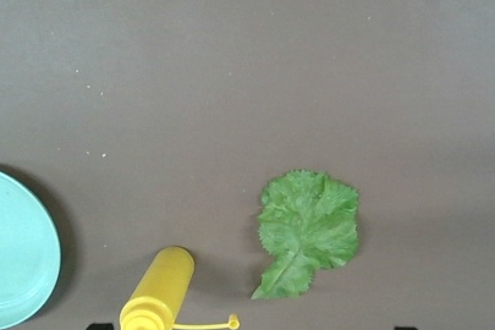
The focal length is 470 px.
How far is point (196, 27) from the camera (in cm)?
50.6
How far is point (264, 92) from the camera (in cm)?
52.0
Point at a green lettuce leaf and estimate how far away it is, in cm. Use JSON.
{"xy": [307, 216], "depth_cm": 53.4}
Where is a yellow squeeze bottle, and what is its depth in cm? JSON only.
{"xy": [147, 318], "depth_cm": 40.5}
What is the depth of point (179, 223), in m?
0.55
